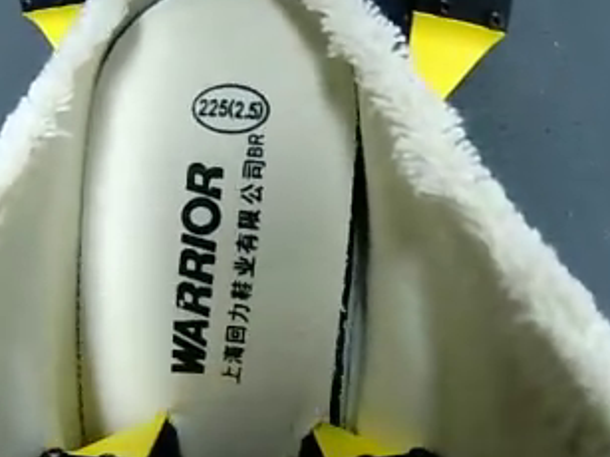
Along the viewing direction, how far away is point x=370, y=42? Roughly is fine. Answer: 7 cm.
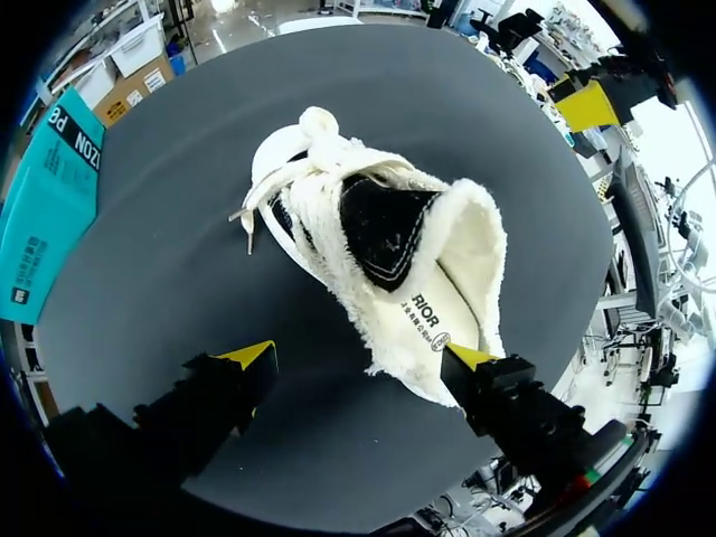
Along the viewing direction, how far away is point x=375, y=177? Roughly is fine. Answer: 12 cm.
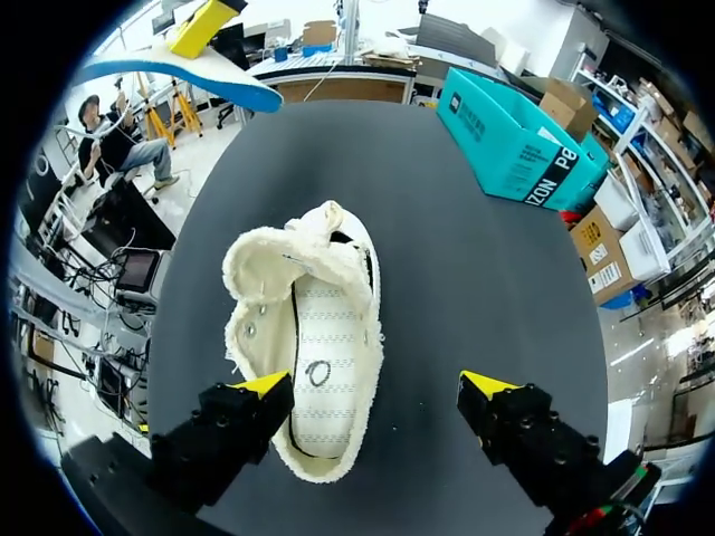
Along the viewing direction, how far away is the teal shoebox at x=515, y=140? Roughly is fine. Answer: 24 cm.
